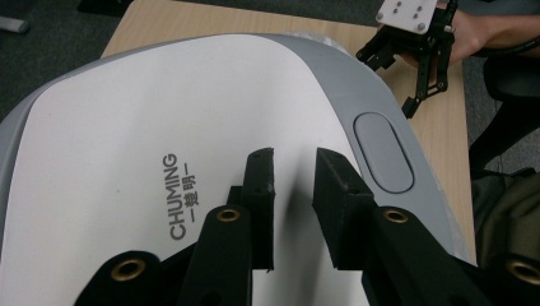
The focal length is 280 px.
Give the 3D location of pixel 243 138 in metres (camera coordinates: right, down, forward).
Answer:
(-0.011, -0.006, 0.119)

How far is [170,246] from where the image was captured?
9.3cm

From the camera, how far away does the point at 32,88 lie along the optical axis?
1.242 metres

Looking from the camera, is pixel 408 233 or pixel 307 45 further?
pixel 307 45

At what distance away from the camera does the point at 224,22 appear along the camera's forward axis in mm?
495

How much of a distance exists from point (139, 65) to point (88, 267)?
102 millimetres

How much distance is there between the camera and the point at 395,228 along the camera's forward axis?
0.065 metres

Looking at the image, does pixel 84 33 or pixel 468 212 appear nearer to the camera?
pixel 468 212

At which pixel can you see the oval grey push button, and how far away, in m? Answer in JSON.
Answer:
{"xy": [382, 151], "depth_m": 0.129}

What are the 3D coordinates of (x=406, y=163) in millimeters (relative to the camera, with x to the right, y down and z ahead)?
(63, 5, 128)

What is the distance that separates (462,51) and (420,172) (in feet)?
0.950

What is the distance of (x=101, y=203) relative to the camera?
0.119 m

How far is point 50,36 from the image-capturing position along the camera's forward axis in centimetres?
136.1

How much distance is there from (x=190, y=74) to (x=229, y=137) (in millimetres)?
52

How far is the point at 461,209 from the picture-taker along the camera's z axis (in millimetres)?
362

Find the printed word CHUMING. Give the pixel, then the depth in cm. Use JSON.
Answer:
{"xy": [176, 196], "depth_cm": 12.1}

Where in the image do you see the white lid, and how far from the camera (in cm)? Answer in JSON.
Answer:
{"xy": [159, 121], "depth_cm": 13.6}

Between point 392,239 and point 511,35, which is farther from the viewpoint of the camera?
point 511,35

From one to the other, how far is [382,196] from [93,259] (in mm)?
117

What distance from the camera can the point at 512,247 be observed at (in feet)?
1.332
